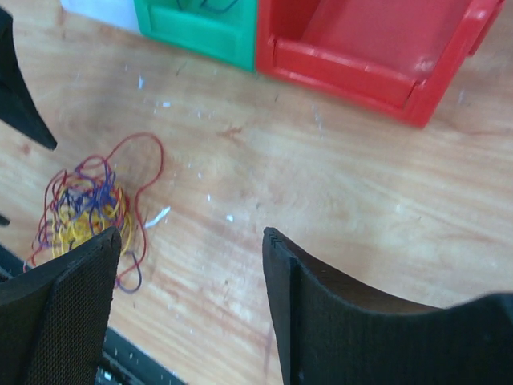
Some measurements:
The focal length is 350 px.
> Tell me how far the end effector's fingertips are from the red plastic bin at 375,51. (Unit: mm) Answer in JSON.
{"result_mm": 199}
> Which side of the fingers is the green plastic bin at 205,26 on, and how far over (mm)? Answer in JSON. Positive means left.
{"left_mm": -5}
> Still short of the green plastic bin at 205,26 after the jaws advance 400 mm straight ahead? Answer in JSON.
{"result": false}
